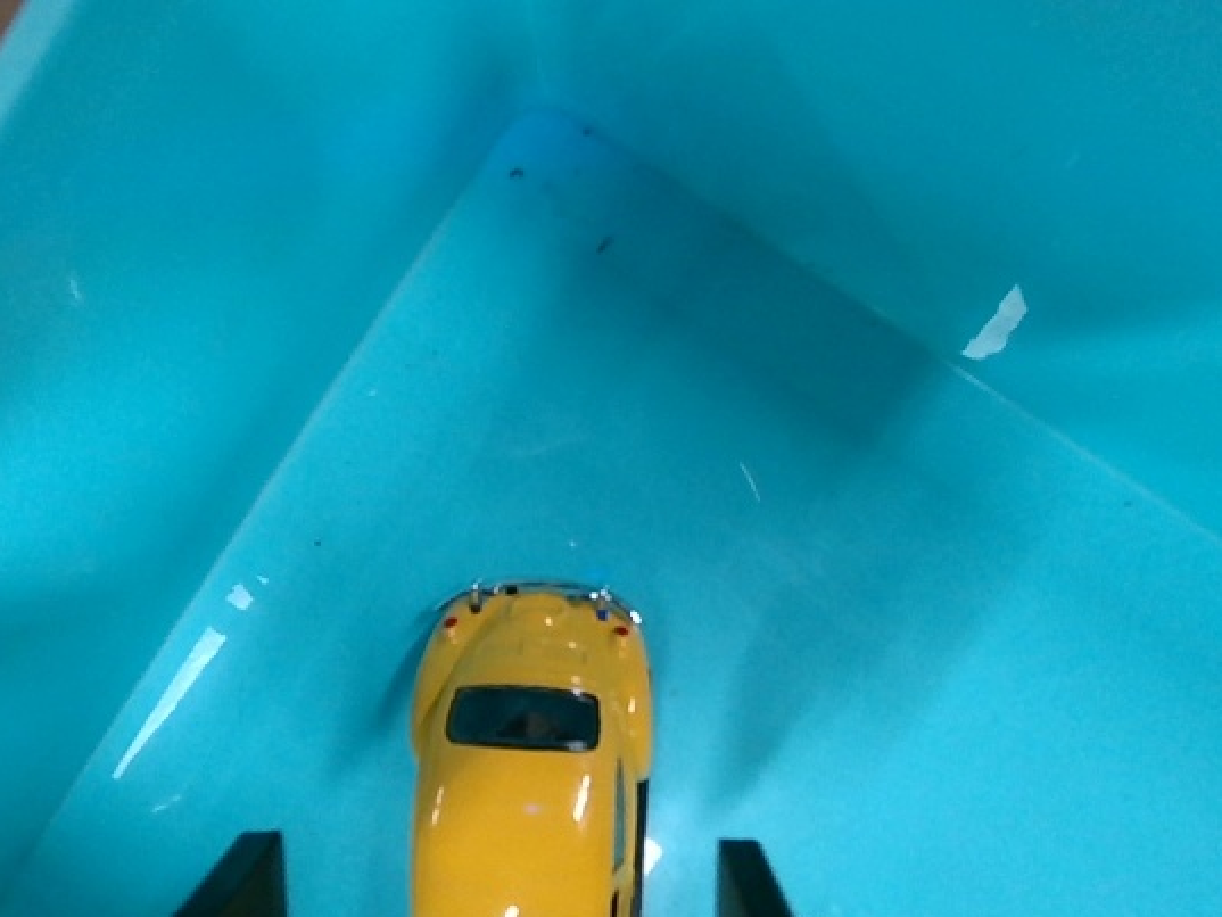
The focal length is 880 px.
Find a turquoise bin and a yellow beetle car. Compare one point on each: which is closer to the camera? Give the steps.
Turquoise bin: at (845, 331), depth ≈ 17.6 cm
Yellow beetle car: at (531, 704), depth ≈ 15.6 cm
Depths: 15.6 < 17.6
Answer: yellow beetle car
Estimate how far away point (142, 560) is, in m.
0.162
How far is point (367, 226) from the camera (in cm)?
16.1
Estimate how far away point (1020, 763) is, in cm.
17.7
